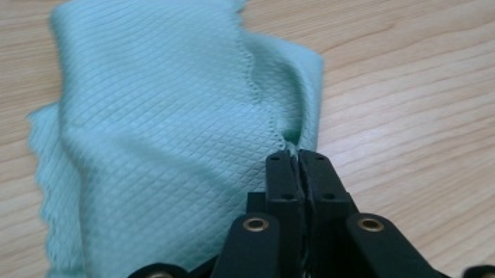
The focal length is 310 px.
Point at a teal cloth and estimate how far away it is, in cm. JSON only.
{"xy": [190, 91], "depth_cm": 13.1}
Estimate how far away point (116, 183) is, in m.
0.097
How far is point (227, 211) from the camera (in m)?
0.100
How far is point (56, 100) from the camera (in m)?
0.128
